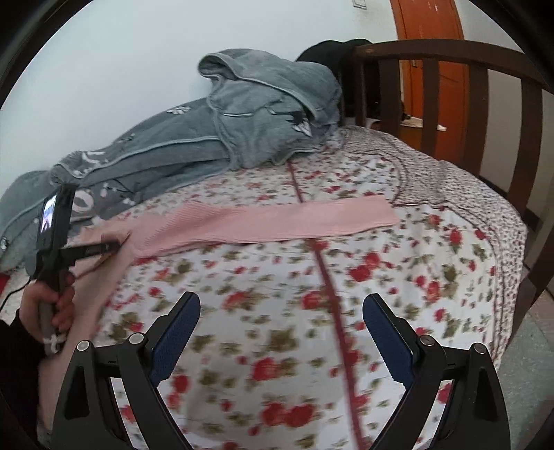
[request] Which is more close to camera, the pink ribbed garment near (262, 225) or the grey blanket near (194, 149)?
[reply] the pink ribbed garment
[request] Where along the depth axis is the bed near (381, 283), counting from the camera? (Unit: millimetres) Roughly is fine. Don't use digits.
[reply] one hundred seventy-six millimetres
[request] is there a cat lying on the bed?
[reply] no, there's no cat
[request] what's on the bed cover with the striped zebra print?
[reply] the cover has a floral print, not zebra
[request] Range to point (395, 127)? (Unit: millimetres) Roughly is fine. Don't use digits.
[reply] four hundred fourteen millimetres
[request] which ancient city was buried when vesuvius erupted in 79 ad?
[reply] pompeii
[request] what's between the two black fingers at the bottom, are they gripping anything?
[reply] nothing, they're open and empty
